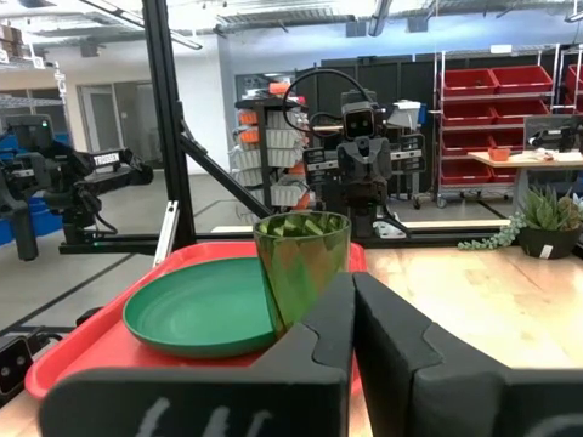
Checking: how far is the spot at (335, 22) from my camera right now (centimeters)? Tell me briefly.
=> That's 503 cm.
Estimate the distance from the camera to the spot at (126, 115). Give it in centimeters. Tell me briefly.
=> 528 cm.
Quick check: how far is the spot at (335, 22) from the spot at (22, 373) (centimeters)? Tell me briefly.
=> Close to 541 cm.
